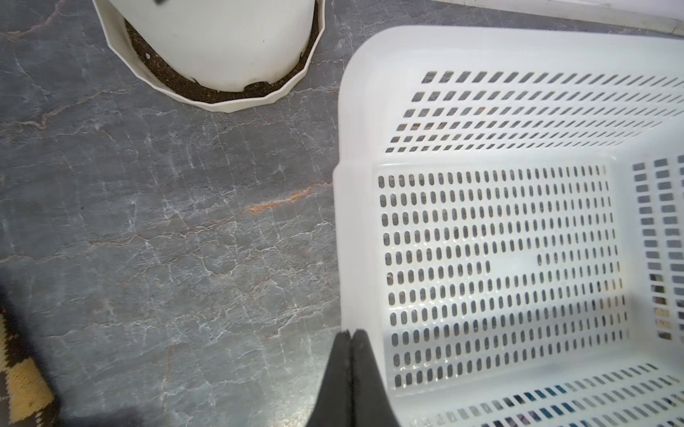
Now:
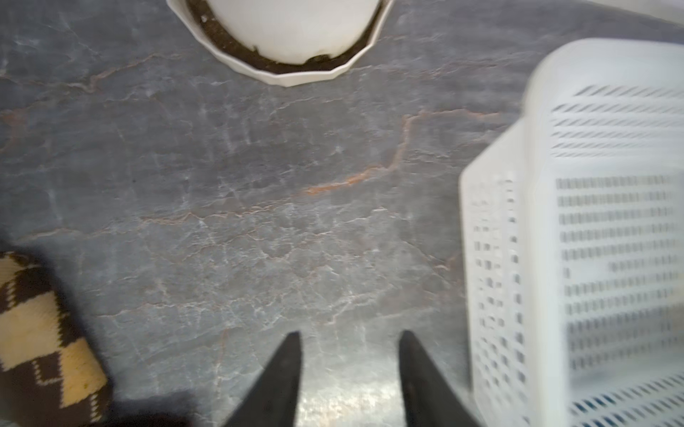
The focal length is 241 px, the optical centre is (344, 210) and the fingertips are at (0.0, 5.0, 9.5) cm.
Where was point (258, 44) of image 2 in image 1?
[195, 76]
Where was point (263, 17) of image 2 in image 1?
[187, 53]
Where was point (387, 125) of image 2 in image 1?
[328, 142]
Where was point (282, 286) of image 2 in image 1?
[226, 301]
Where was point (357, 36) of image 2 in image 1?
[293, 62]
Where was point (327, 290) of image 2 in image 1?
[272, 304]
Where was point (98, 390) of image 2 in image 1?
[42, 407]
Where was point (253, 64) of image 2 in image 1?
[192, 95]
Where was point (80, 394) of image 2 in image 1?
[25, 411]
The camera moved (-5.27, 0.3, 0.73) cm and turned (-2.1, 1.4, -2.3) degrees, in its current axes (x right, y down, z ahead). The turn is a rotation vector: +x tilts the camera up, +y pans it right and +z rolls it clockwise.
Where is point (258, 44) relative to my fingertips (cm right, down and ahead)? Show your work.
Match in image 1: (195, 76)
Lens distortion: small
Corrected for the turn = (195, 76) rotated by (2.1, -1.4, 2.3) degrees = (189, 56)
Disparity in x = 189 - 258 = -69 px
Pixels from centre = 189 - 344 = -155 px
Depth = (focal length × move right - pixels from centre × move ahead) / disparity = (241 × (-5.27) - (-155) × 0.73) / (-69) = (-1270.07 - (-113.15)) / (-69) = -1156.92 / (-69) = 16.8 cm
Right of the camera ≈ -6.1 cm
Down from the camera ≈ -10.9 cm
Offset = (right, down, depth) - fingertips = (-6.1, -10.9, 16.8) - (0.0, 5.0, 9.5) = (-6.1, -15.9, 7.3) cm
Is that point where the fingertips would close? no
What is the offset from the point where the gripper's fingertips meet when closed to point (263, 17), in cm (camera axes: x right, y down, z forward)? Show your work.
Match in image 1: (187, 53)
Lens distortion: small
Corrected for the turn = (187, 53) rotated by (2.1, -1.4, 2.3) degrees = (181, 31)
Disparity in x = 181 - 263 = -82 px
Pixels from centre = 181 - 344 = -163 px
Depth = (focal length × move right - pixels from centre × move ahead) / disparity = (241 × (-5.27) - (-163) × 0.73) / (-82) = (-1270.07 - (-118.99)) / (-82) = -1151.08 / (-82) = 14.0 cm
Right of the camera ≈ -4.7 cm
Down from the camera ≈ -10.6 cm
Offset = (right, down, depth) - fingertips = (-4.7, -10.6, 14.0) - (0.0, 5.0, 9.5) = (-4.7, -15.6, 4.5) cm
Is that point where the fingertips would close? no
